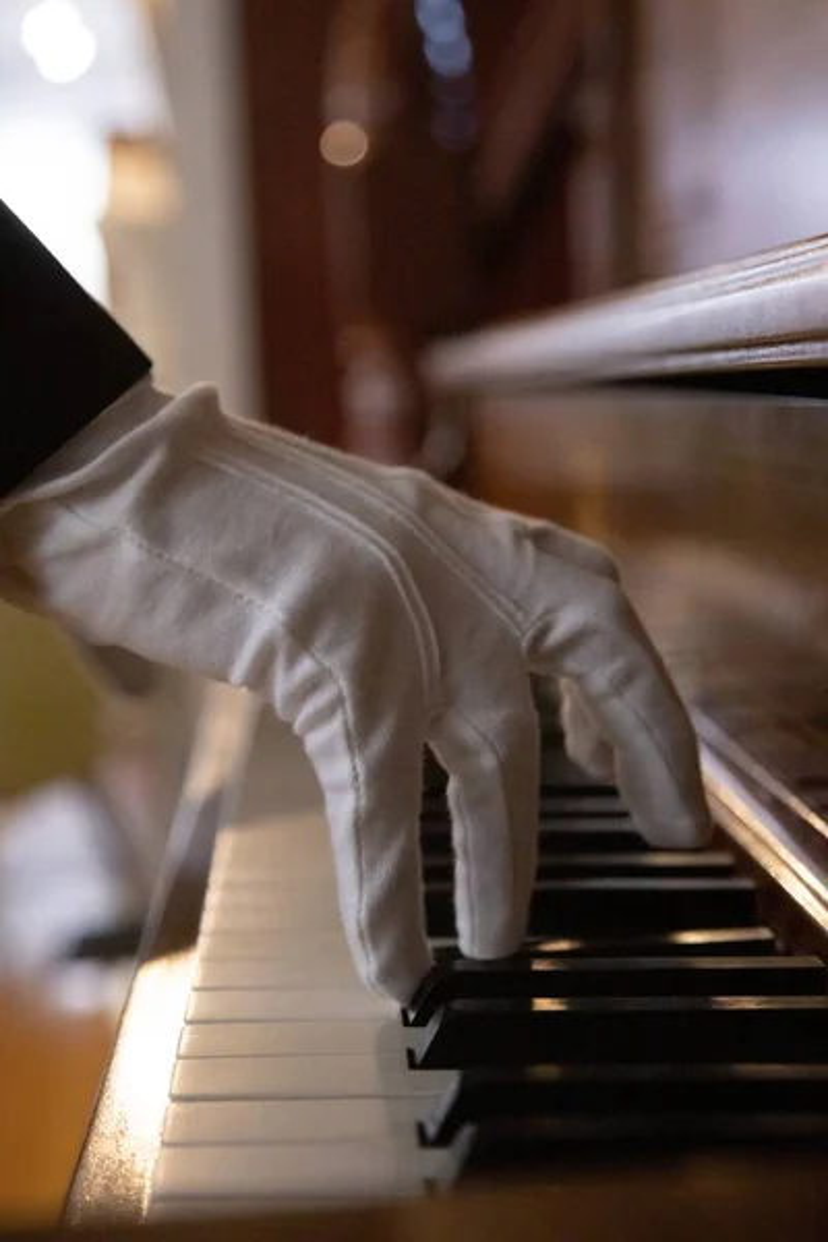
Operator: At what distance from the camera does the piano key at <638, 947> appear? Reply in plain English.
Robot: The range from the camera to the piano key at <638, 947> is 583 mm.
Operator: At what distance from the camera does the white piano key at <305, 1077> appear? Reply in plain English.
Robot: The range from the camera to the white piano key at <305, 1077> is 537 mm.
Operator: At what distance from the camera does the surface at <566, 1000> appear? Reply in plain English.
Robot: The range from the camera to the surface at <566, 1000> is 543 mm.
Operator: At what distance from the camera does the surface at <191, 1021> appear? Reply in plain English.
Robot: The range from the camera to the surface at <191, 1021> is 571 mm.
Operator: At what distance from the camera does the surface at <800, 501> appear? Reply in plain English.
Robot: The range from the camera to the surface at <800, 501> is 631 mm.
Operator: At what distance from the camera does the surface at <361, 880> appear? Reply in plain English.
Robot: The range from the camera to the surface at <361, 880> is 534 mm.
